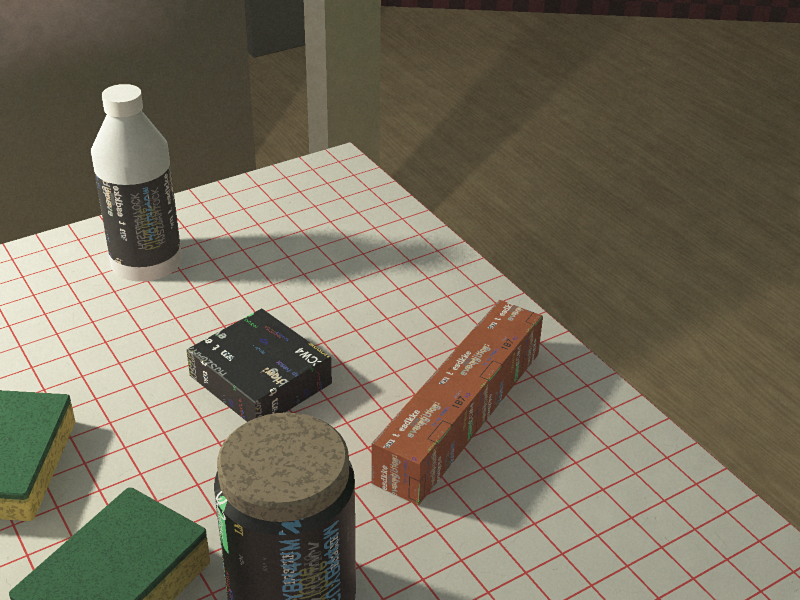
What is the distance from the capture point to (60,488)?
0.767 m

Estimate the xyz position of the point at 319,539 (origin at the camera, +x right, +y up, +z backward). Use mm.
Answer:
(-44, -131, -614)

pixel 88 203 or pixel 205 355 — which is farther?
pixel 88 203

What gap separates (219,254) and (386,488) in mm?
313

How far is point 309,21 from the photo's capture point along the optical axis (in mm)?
2195

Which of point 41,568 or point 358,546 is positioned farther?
point 358,546

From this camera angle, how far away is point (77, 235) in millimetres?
1005

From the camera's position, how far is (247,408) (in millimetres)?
809

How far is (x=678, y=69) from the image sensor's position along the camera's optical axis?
3381 mm

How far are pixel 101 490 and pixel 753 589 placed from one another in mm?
433

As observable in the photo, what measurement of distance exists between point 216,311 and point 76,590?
1.016 ft

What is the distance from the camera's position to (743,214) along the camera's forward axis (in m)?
2.759

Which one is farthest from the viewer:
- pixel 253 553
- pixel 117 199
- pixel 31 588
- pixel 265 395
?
pixel 117 199

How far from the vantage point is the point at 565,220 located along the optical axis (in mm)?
2725

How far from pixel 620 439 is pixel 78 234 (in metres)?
0.512

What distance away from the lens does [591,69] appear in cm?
337.1

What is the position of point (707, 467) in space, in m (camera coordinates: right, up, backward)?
(0.217, -0.118, -0.793)
